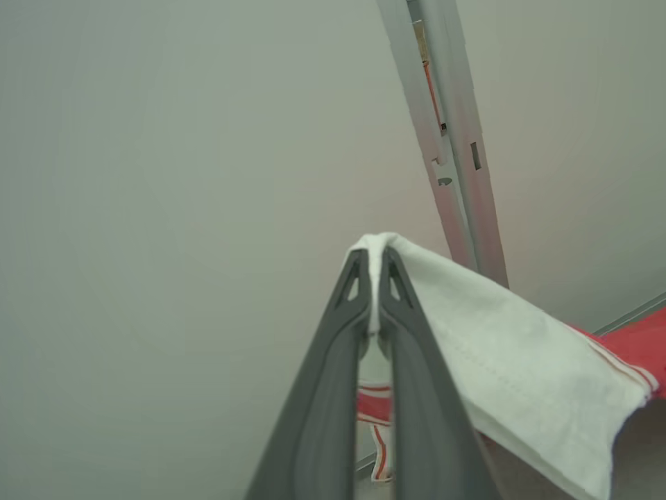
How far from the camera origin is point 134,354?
16.95 inches

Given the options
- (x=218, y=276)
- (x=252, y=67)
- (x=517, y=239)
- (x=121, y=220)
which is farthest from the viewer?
(x=517, y=239)

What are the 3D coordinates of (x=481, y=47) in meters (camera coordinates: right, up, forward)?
(0.164, 0.225, 0.351)

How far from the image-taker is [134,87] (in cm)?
32.4

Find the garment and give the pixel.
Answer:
(516, 375)

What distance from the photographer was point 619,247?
480 millimetres

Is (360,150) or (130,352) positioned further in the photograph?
(130,352)

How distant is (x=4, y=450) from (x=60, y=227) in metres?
0.34

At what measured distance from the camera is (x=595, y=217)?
1.489 feet

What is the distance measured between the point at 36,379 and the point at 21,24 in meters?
0.39

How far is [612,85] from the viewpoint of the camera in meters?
0.38

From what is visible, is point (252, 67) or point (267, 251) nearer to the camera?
point (252, 67)

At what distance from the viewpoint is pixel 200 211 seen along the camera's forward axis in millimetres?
376

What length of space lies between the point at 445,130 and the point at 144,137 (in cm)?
32.0

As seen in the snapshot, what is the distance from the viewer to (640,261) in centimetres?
49.7

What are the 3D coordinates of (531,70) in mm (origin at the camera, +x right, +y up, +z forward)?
(233, 211, 366)

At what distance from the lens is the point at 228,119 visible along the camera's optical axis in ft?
1.13

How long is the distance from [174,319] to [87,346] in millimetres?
106
